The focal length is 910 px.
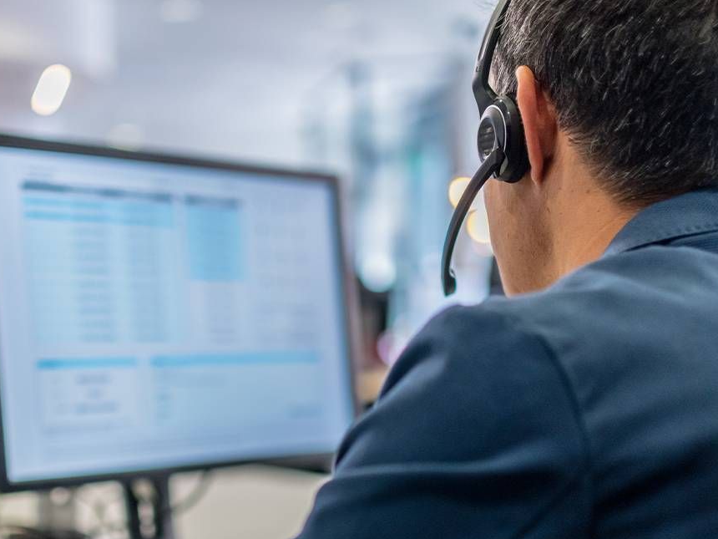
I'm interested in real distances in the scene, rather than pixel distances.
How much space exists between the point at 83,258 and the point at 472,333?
0.60 meters

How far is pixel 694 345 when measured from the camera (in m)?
0.45

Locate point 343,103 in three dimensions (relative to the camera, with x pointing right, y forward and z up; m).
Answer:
(-0.16, 9.40, 1.72)

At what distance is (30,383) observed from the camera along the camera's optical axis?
887mm

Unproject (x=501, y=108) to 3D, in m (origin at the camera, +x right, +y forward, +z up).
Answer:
(0.11, 0.67, 0.12)

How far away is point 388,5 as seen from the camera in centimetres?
670

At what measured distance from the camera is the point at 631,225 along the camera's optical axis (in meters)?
0.56

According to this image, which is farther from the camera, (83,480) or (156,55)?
(156,55)

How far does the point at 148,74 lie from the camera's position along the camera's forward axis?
8.51m

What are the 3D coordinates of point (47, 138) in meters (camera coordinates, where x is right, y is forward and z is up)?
(-0.31, 0.92, 0.13)

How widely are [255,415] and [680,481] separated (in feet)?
2.22

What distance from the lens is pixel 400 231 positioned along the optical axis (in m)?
9.77

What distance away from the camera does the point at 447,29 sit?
7.28 m

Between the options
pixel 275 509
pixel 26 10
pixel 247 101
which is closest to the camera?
pixel 275 509

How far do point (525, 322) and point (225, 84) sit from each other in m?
8.80

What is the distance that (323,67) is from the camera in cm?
840

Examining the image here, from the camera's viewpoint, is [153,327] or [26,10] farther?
[26,10]

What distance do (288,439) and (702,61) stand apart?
69 cm

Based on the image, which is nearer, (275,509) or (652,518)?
(652,518)

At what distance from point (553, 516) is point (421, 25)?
278 inches

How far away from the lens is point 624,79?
0.56 m

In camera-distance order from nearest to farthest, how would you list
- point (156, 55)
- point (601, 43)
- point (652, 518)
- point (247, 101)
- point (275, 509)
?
1. point (652, 518)
2. point (601, 43)
3. point (275, 509)
4. point (156, 55)
5. point (247, 101)

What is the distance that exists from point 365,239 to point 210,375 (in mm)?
9292
